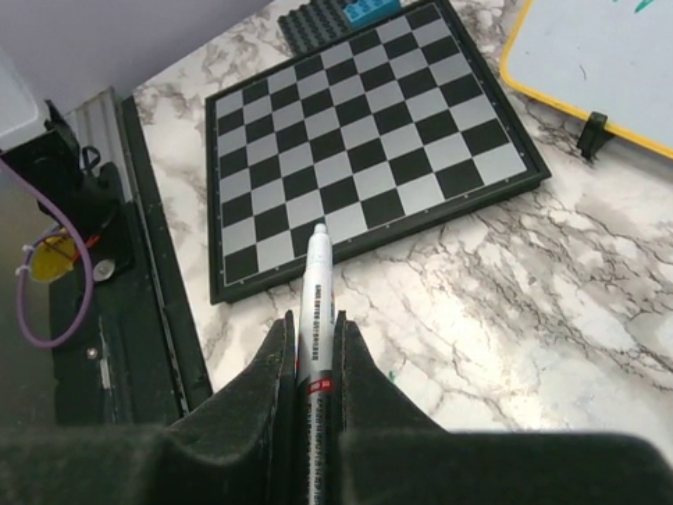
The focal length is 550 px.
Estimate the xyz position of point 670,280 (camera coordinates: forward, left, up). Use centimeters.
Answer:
(38.0, -23.7, -2.0)

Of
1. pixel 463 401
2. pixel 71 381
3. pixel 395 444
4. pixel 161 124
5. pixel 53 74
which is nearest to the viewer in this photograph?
pixel 395 444

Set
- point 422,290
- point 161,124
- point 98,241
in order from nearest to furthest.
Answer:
point 422,290
point 98,241
point 161,124

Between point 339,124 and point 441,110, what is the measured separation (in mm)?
107

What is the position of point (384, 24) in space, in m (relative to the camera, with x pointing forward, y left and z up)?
(0.641, -0.056, 0.267)

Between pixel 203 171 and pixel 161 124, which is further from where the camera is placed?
pixel 161 124

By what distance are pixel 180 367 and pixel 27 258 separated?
30.8cm

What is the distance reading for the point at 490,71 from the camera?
1.746 feet

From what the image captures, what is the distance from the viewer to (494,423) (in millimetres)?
372

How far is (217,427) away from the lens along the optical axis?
81 millimetres

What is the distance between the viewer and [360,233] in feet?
1.58

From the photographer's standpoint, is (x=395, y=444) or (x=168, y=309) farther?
(x=168, y=309)

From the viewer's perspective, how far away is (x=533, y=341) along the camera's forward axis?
39.4cm

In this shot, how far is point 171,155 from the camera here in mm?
695

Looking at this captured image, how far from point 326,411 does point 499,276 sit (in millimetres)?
351

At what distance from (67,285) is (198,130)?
24.8 centimetres

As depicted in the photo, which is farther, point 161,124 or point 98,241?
point 161,124

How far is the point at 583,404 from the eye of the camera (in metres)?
0.36

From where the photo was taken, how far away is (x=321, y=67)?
2.098ft

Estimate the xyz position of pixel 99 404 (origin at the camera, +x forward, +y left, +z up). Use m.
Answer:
(0.510, 0.222, -0.142)

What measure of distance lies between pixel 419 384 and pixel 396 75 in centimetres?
33.4

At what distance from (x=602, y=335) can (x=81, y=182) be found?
539mm

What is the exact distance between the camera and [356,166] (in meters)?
0.53
